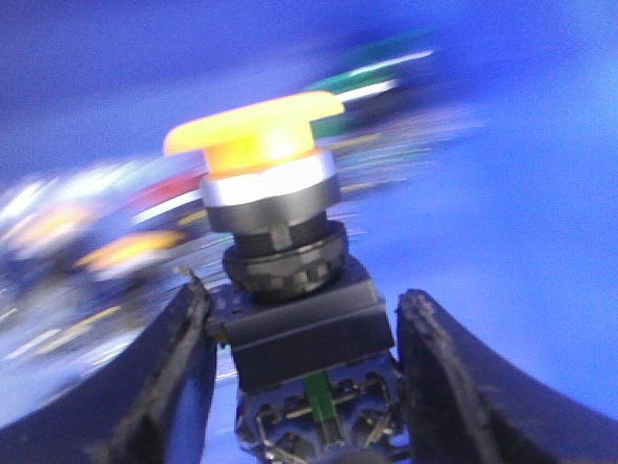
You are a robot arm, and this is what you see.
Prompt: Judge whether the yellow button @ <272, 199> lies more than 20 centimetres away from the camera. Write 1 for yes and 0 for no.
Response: 0

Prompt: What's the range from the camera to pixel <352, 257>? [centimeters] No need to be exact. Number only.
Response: 11

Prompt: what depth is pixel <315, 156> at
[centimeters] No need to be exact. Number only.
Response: 10

